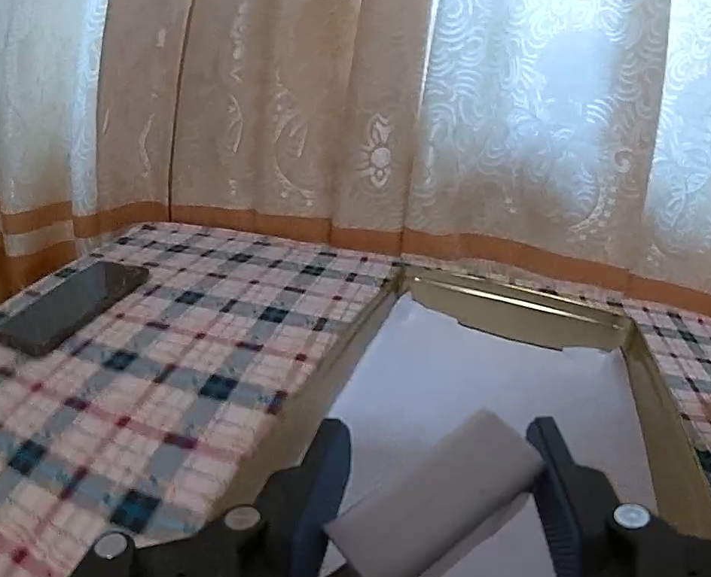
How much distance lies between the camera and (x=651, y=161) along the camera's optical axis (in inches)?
16.69

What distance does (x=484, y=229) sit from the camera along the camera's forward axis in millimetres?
529

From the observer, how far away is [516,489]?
8.6 centimetres

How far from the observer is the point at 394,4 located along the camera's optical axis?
413mm

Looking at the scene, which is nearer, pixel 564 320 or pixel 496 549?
pixel 496 549

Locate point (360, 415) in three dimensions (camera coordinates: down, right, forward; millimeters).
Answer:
(73, 2, 258)

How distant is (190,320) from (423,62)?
33.4 cm

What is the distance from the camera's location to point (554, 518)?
0.078 metres

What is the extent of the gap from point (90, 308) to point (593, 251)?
1.732ft

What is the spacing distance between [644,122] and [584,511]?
477 mm

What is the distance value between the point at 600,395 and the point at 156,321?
34.9cm

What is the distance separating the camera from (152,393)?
0.269 metres

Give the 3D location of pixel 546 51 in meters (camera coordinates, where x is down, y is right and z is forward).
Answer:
(-0.270, 0.201, 0.434)

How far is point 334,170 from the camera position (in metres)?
0.524

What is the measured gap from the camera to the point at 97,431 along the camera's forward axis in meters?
0.230

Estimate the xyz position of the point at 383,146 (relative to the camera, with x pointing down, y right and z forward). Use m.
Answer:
(-0.157, 0.028, 0.490)

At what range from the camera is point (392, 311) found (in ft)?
1.184

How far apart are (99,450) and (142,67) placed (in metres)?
0.466

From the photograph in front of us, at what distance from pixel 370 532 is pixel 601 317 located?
317 mm

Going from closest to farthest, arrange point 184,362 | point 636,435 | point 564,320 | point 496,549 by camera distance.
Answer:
point 496,549 < point 636,435 < point 184,362 < point 564,320

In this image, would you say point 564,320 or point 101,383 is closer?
point 101,383

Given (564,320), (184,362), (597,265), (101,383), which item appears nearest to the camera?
(101,383)

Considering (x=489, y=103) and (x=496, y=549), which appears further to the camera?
(x=489, y=103)
